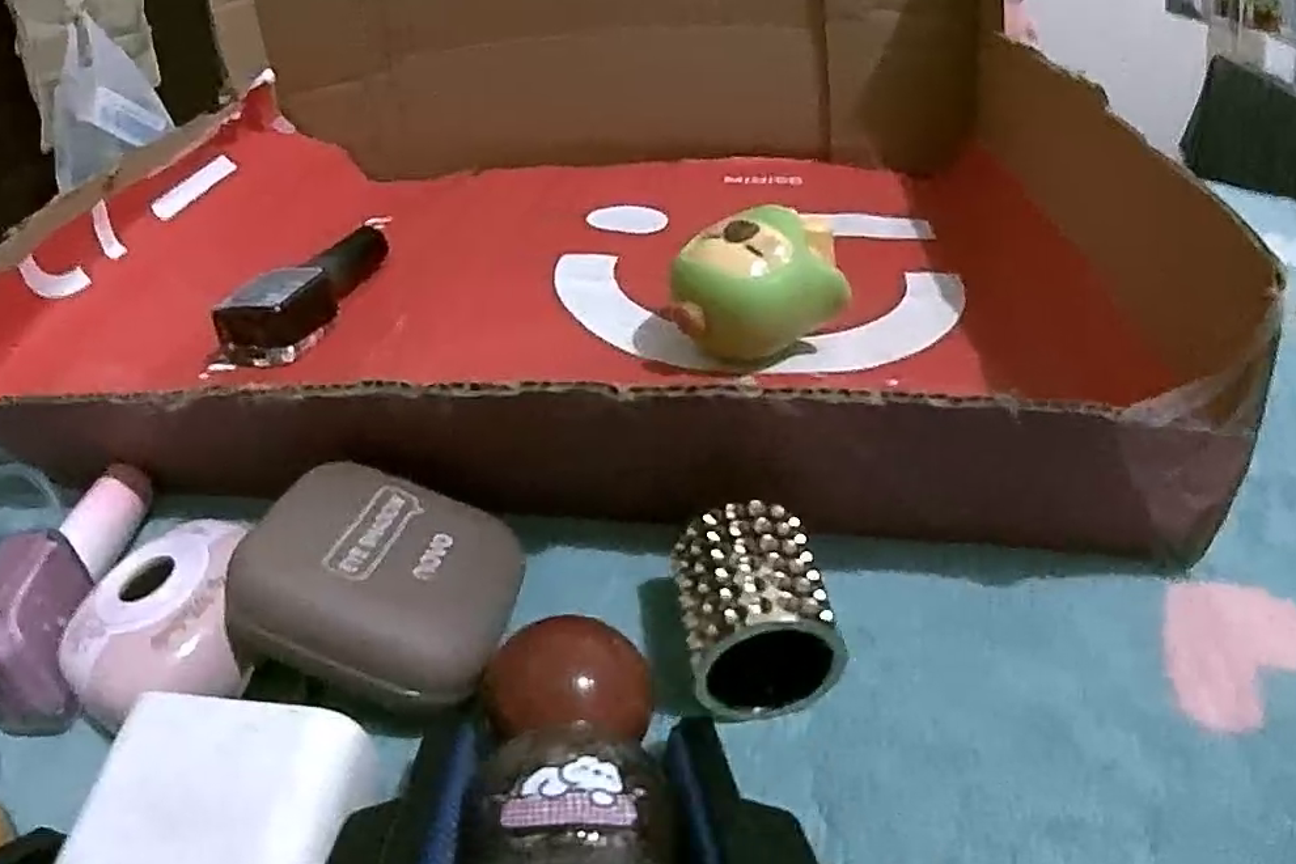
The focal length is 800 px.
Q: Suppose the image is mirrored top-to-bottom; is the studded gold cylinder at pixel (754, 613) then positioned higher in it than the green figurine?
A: Yes
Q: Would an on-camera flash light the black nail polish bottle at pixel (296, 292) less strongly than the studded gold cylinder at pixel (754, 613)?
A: Yes
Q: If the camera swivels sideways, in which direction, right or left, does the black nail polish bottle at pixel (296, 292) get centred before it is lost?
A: Left
